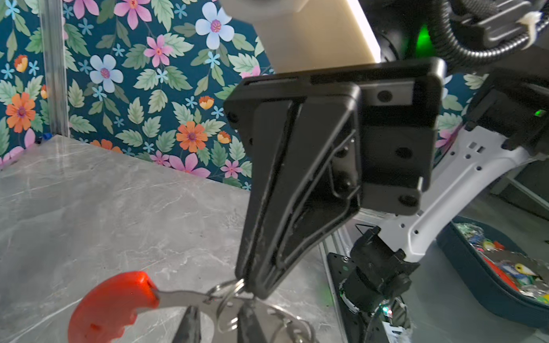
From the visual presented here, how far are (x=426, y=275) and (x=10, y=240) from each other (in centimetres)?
85.3

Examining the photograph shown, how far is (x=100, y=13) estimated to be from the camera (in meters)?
0.542

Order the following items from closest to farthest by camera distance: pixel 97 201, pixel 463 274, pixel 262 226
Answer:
pixel 262 226 < pixel 97 201 < pixel 463 274

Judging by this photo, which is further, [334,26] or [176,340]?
[334,26]

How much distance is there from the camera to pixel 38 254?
0.362m

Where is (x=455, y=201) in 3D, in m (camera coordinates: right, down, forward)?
(0.241, 0.039, 0.427)

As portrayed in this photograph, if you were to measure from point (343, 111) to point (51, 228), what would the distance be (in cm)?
52.3

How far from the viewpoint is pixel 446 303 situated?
0.651 m

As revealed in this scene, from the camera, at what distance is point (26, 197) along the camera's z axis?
0.428 meters

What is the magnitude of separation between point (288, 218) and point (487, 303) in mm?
760

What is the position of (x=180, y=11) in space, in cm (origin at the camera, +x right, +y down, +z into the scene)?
(-21.3, -33.5, 56.0)

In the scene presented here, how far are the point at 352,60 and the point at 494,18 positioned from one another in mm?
128

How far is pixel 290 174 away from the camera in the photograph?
4.52 inches

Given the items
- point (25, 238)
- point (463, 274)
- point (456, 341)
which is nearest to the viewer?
point (25, 238)

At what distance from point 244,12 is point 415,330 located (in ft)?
2.039

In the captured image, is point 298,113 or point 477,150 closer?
point 298,113

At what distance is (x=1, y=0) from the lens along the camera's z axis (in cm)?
40.4

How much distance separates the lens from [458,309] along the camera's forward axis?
2.146 feet

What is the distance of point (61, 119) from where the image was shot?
2.045 ft

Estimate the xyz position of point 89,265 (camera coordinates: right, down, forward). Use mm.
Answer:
(-302, 145, 384)

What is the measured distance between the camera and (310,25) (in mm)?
117

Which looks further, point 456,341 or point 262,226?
point 456,341

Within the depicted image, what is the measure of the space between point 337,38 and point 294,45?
0.062 feet
